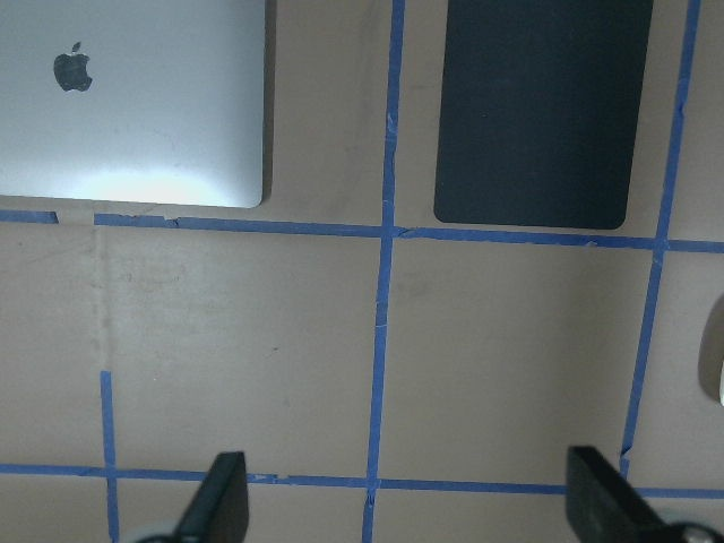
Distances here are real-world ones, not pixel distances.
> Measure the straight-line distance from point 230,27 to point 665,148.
Around 372 mm, point to point.
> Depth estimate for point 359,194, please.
It's about 444 mm away.
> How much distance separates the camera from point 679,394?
Approximately 484 mm.
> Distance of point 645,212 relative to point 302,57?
It comes to 318 mm.
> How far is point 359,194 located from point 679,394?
Straight line: 350 mm.
